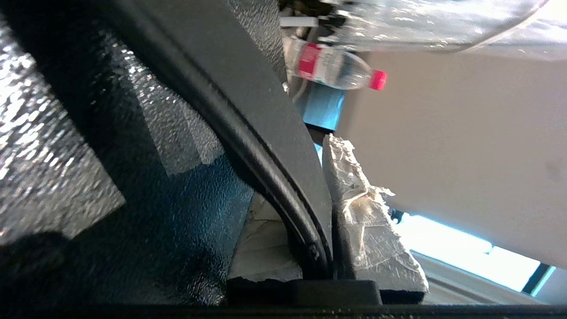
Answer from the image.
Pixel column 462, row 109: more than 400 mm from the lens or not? Yes
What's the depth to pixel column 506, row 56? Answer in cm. I'd say 48.2 cm.
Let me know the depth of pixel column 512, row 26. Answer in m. It's roughly 0.378 m from the lens.
